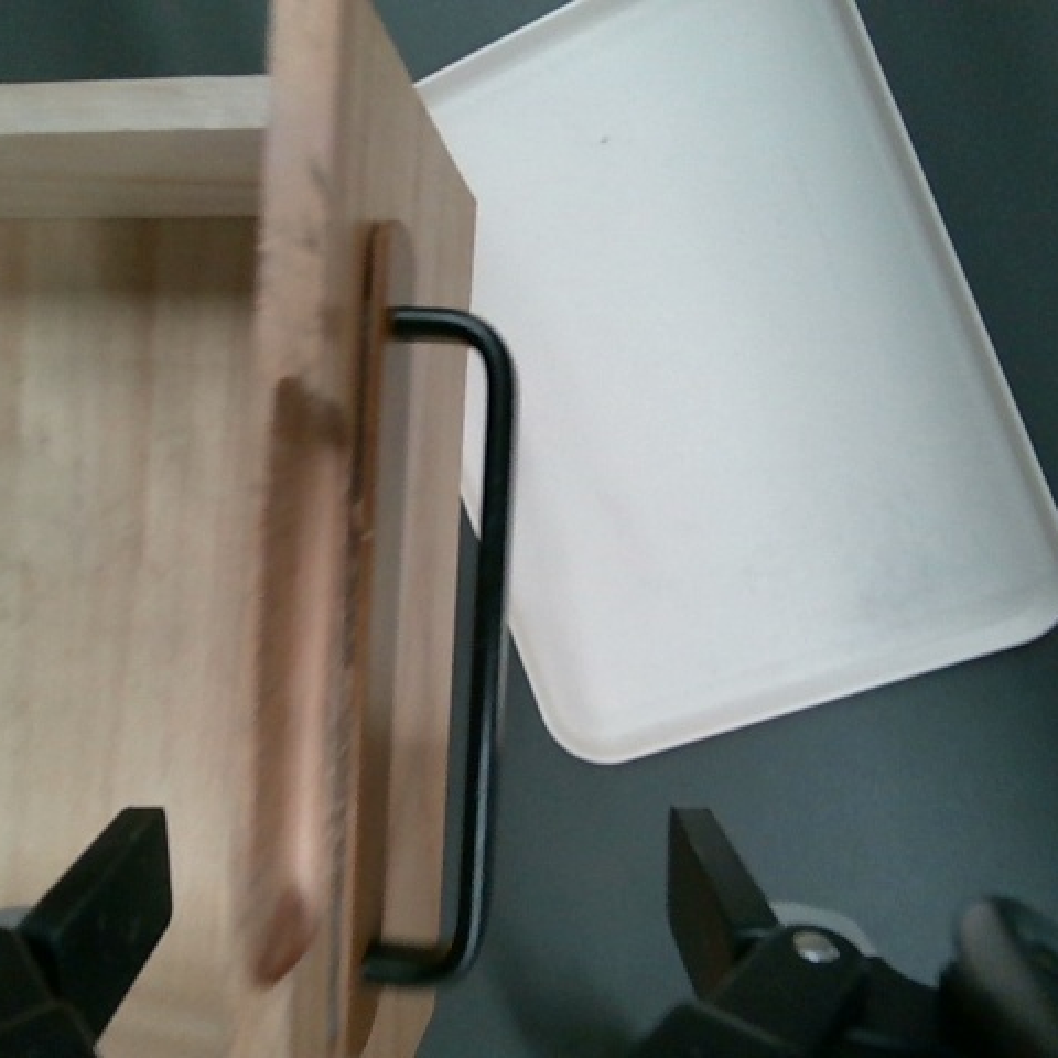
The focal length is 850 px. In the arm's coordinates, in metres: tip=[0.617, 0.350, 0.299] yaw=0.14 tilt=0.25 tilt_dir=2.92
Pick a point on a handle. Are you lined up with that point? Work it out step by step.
Handle: pixel (494, 571)
Spot straight below the gripper: (469, 746)
Error right in the picture ≈ 0.007 m
Error up in the picture ≈ 0.041 m
Picture right, in the arm's axes = (cos(yaw), sin(yaw)) = (cos(0.14), sin(0.14)) = (0.990, 0.140)
Picture up, in the arm's axes = (-sin(yaw), cos(yaw)) = (-0.140, 0.990)
Move = error right · picture right + error up · picture up = 0.007 · (0.990, 0.140) + 0.041 · (-0.140, 0.990) = (0.001, 0.042) m
Target = tip + move = (0.617, 0.350) + (0.001, 0.042) = (0.618, 0.392) m
Distance to move = √(0.001² + 0.042²) = 0.042 m
Lined up (within 0.02 m)? 0.042 ≥ 0.02, so no
